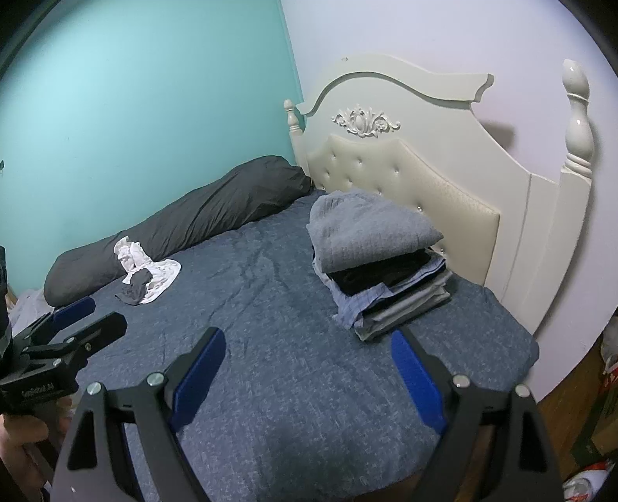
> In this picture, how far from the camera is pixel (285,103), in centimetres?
Around 123.7 cm
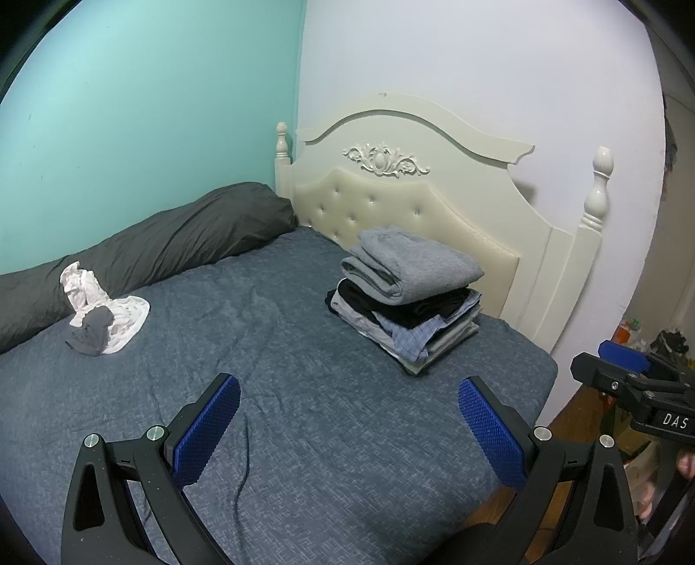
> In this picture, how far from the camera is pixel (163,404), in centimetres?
Around 46.0 cm
